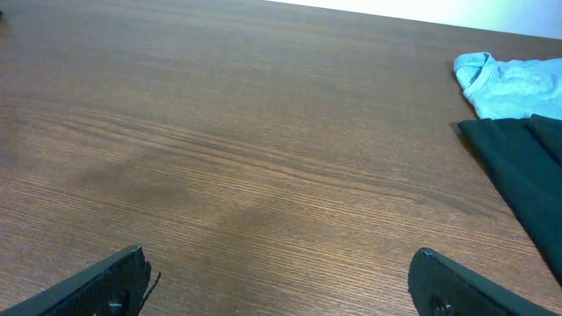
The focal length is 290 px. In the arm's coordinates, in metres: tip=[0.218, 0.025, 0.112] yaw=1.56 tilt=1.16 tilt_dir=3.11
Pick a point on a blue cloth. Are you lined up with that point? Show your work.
Blue cloth: at (512, 89)
Spot straight below the gripper: below the image
Offset right in the image ≈ 0.319 m
Offset up in the image ≈ 0.286 m
Image right, in the arm's axes = (cos(yaw), sin(yaw)) = (cos(1.56), sin(1.56)) = (0.011, 1.000)
Image up, in the arm's axes = (-sin(yaw), cos(yaw)) = (-1.000, 0.011)
Move = offset right × image right + offset up × image up = 0.319 × (0.011, 1.000) + 0.286 × (-1.000, 0.011) = (-0.282, 0.322) m
Goal = tip + move = (0.218, 0.025) + (-0.282, 0.322) = (-0.064, 0.347) m
Length of the move = √((-0.282)² + 0.322²) = 0.428 m
Lined up (within 0.02 m)? 0.428 ≥ 0.02, so no
